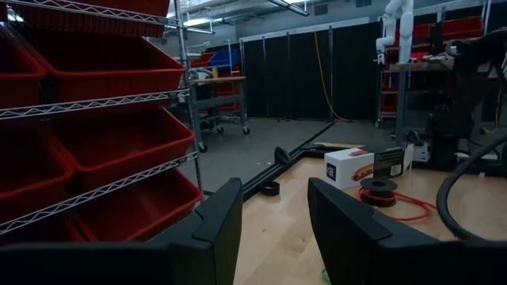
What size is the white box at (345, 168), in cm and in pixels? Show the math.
True size ≈ 10.6 cm
Edge pixels: (325, 168), (373, 168)
Size in pixels = 373 - 325 = 48 px
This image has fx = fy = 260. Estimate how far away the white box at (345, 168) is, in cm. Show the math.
Depth = focal length × true size / size in pixels = 260 × 10.6 / 48 = 57.4 cm
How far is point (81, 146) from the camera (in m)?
1.044
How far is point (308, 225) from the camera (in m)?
0.446
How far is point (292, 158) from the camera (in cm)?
75.4
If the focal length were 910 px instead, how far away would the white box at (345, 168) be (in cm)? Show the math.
Depth = focal length × true size / size in pixels = 910 × 10.6 / 48 = 201.0 cm
